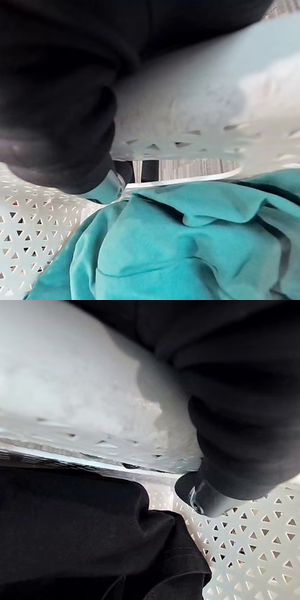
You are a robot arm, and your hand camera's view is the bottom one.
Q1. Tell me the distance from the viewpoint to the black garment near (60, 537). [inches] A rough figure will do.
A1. 4 in

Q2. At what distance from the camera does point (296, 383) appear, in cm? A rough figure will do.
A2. 4 cm

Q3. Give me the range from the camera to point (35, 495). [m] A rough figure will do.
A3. 0.09 m

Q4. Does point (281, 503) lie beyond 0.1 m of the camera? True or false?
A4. True

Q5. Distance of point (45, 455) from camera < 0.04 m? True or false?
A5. False

